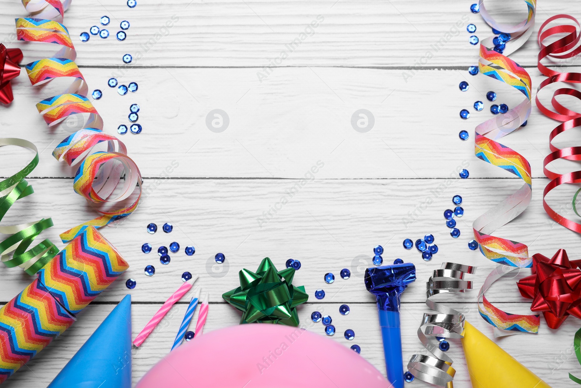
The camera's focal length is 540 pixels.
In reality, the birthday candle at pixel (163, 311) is 6 millimetres wide.
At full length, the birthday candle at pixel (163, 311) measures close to 61 millimetres.
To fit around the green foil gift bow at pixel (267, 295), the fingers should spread 52 millimetres.
